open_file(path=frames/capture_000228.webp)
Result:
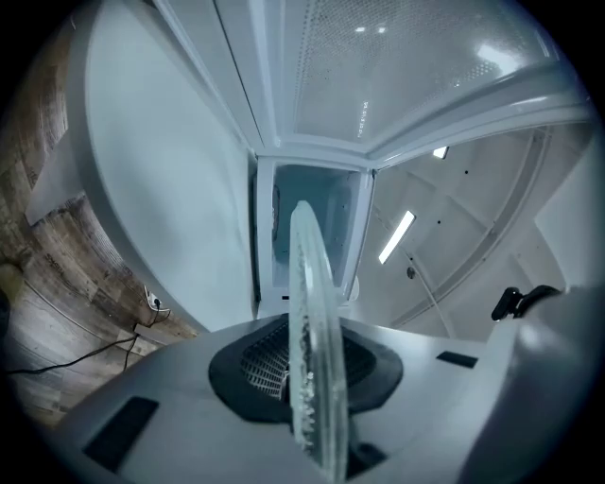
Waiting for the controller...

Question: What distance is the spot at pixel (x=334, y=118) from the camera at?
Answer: In this image, the depth of the spot at pixel (x=334, y=118) is roughly 0.128 meters.

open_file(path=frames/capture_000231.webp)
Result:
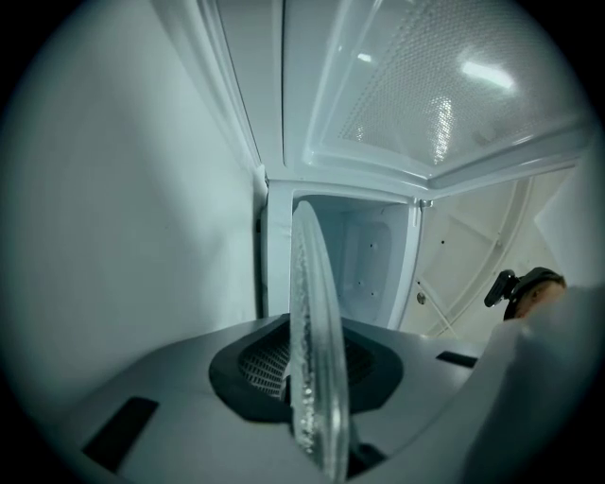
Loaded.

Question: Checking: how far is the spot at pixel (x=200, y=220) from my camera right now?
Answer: The spot at pixel (x=200, y=220) sits 0.066 meters from the camera.

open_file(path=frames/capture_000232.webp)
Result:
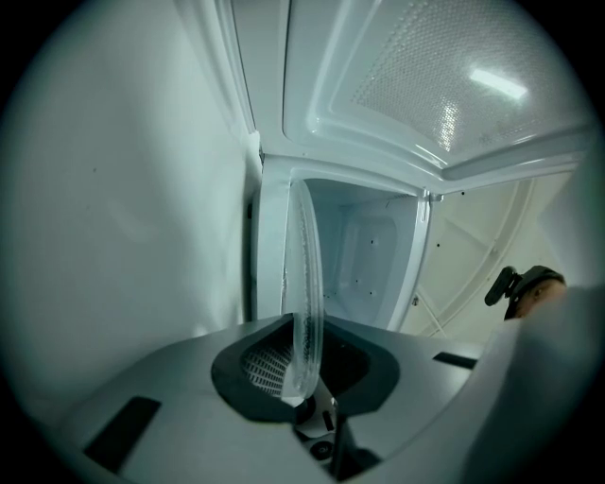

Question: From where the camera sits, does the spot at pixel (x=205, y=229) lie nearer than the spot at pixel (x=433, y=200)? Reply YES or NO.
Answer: YES

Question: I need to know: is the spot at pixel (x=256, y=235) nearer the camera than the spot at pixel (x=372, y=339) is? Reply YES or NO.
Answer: NO

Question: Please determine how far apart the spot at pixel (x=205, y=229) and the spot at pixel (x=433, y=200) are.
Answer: In the real scene, the spot at pixel (x=205, y=229) and the spot at pixel (x=433, y=200) are separated by 0.265 meters, point to point.

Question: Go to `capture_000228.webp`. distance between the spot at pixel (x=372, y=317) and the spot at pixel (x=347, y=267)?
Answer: The real-world distance between the spot at pixel (x=372, y=317) and the spot at pixel (x=347, y=267) is approximately 3.400 meters.

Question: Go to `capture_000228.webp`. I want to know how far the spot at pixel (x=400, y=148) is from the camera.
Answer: The spot at pixel (x=400, y=148) is at a depth of 0.142 meters.

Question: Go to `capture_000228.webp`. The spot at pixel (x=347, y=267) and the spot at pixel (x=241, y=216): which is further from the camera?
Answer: When the spot at pixel (x=347, y=267) and the spot at pixel (x=241, y=216) are compared by camera distance, the farther is the spot at pixel (x=347, y=267).

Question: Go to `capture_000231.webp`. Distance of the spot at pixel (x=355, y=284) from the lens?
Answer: From the lens, the spot at pixel (x=355, y=284) is about 0.381 meters away.

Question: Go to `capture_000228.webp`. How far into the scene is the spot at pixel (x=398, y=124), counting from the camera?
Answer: The camera depth at the spot at pixel (x=398, y=124) is 0.110 meters.

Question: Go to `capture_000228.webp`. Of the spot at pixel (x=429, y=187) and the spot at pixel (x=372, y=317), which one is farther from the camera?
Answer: Between the spot at pixel (x=429, y=187) and the spot at pixel (x=372, y=317), the one that lies farther from the camera is the spot at pixel (x=372, y=317).

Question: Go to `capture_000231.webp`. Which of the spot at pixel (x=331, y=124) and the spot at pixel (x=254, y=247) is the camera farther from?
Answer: Between the spot at pixel (x=331, y=124) and the spot at pixel (x=254, y=247), the more distant from the lens is the spot at pixel (x=254, y=247).

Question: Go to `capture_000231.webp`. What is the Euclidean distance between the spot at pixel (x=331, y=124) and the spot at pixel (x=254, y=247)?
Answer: The spot at pixel (x=331, y=124) and the spot at pixel (x=254, y=247) sit about 0.160 meters from each other.

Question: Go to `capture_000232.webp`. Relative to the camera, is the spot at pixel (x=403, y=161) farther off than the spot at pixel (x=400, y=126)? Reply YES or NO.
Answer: YES

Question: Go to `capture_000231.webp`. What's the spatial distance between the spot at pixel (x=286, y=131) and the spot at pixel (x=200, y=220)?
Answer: A straight line from the spot at pixel (x=286, y=131) to the spot at pixel (x=200, y=220) would be 0.073 meters long.

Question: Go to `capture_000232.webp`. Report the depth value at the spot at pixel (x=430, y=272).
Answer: The camera depth at the spot at pixel (x=430, y=272) is 2.105 meters.

